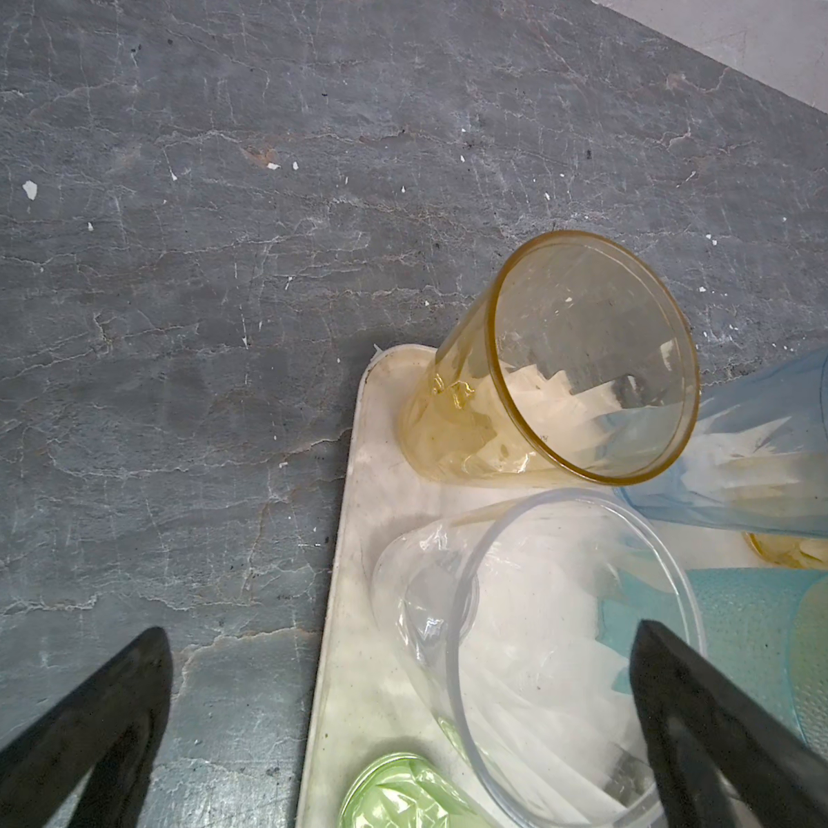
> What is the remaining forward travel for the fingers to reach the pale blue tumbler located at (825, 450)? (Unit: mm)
92
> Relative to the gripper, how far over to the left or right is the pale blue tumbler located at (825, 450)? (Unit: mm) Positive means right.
167
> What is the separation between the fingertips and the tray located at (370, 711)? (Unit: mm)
172
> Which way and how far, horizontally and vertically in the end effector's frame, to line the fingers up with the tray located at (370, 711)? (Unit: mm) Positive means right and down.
-17, 151
